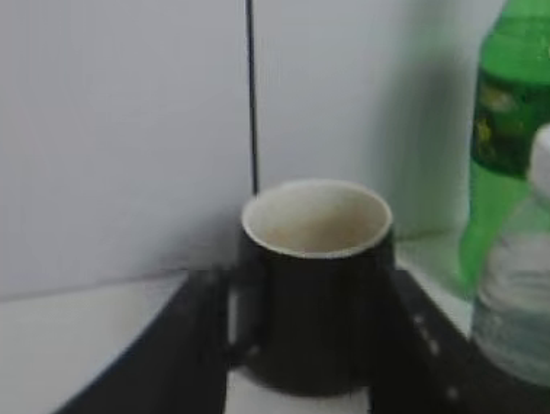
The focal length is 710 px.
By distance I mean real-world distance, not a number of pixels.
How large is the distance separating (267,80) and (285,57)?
18 millimetres

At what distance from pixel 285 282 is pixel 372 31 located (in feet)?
0.570

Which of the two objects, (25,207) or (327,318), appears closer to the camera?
(327,318)

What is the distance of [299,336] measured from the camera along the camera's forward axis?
0.369 metres

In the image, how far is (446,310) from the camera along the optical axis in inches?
17.71

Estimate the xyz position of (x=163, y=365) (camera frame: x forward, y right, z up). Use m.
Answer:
(0.087, -0.013, -0.018)

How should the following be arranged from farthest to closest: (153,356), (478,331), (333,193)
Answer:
(333,193), (478,331), (153,356)

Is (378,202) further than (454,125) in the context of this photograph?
No

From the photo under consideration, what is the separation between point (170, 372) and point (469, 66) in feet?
1.374

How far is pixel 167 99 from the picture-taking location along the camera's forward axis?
0.425m

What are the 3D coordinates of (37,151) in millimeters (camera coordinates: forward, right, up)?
(423, -140, 33)

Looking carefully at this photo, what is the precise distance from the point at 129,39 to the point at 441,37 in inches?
7.73

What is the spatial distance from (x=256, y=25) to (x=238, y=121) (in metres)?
0.062

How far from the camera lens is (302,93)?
44.4 centimetres

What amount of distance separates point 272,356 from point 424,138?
0.625ft

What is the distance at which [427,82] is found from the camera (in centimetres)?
46.2

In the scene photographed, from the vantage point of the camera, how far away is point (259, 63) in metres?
0.427

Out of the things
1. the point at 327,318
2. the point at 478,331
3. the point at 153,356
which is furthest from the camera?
the point at 327,318

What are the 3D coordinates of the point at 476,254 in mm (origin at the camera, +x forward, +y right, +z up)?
(452, 126, -29)

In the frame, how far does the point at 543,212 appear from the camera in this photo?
279mm

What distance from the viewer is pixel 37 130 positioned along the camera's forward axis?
416 mm

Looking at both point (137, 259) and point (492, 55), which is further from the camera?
point (137, 259)

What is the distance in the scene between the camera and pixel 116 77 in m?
0.412
